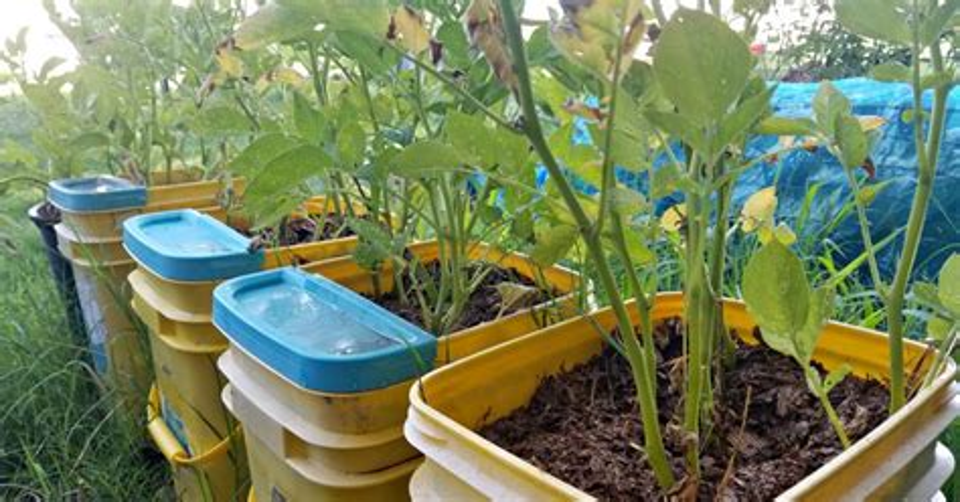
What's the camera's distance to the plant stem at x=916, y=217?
866 millimeters.
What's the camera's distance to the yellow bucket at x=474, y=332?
1064 millimeters.
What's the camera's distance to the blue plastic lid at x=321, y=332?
1064 millimeters.
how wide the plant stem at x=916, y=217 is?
9 millimeters.
